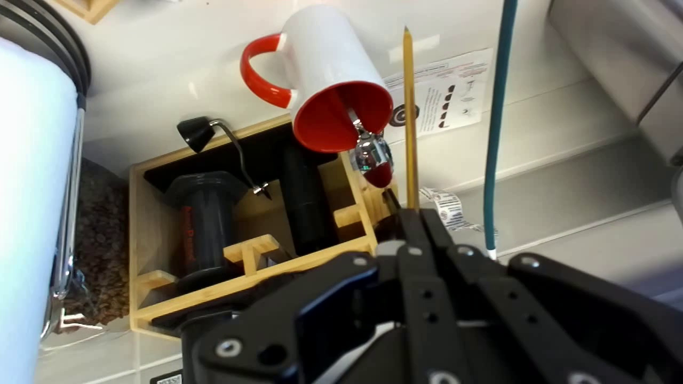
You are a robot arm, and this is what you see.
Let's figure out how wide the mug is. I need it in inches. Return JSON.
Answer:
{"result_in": 3.5}
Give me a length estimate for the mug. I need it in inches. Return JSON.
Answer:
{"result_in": 5.0}
